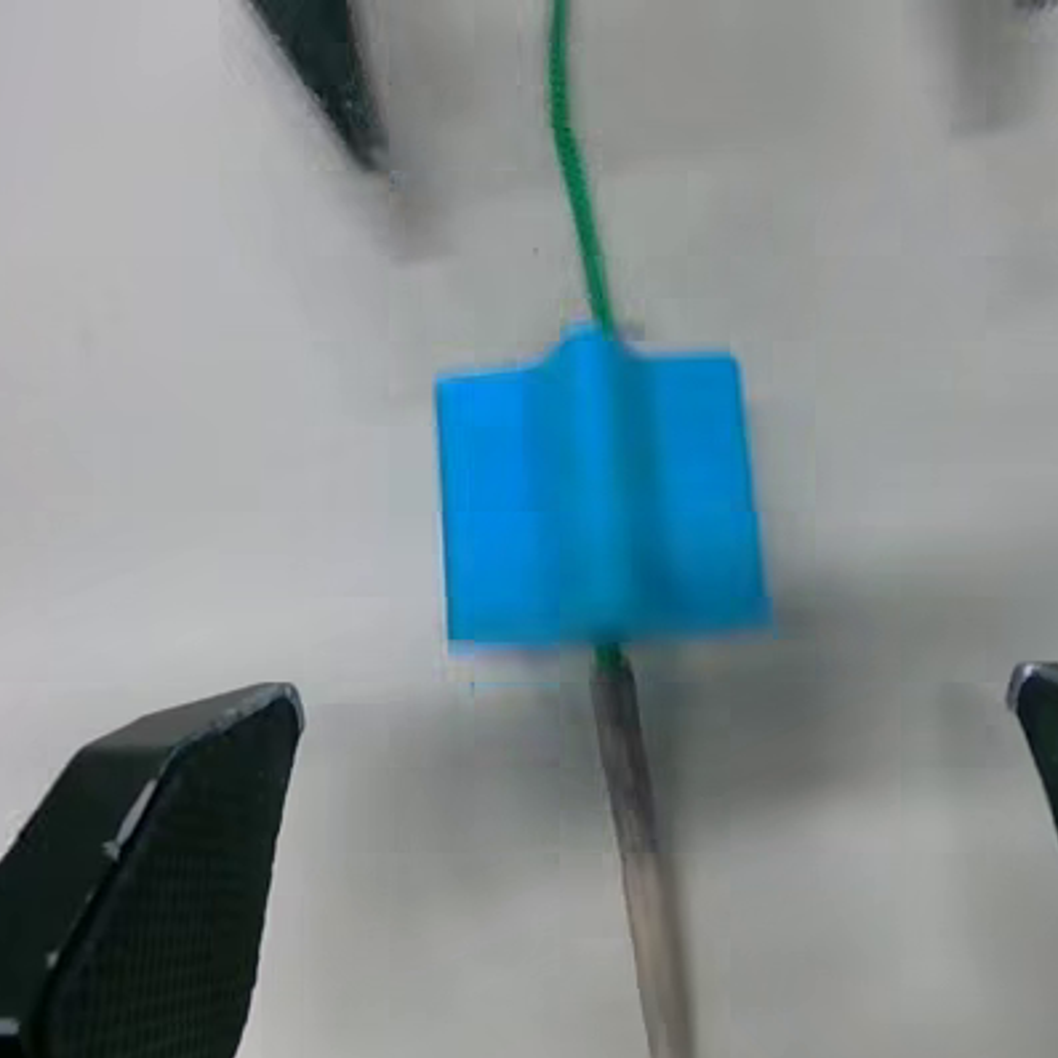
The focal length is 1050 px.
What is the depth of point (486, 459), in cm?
11.0
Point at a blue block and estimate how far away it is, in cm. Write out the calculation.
Position in the image: (598, 494)
Edge pixels: (586, 328), (610, 642)
Size in the image = sqrt((610 - 586)^2 + (642 - 328)^2) = 315 px
True size ≈ 3.2 cm
Distance = focal length * true size / size in the image = 1050 * 3.2 / 315 = 10.7 cm
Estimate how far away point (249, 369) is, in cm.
13.4
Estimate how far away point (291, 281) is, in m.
0.134
